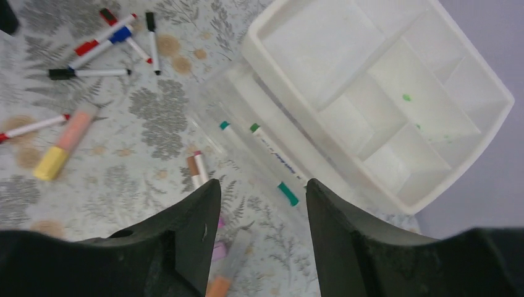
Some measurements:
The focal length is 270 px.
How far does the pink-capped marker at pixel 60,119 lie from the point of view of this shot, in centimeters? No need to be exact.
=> 37 cm
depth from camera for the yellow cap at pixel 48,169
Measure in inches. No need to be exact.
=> 14 in
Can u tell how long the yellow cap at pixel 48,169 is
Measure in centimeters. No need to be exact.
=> 4 cm
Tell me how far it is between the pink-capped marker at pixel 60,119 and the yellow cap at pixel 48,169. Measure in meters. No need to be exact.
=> 0.07 m
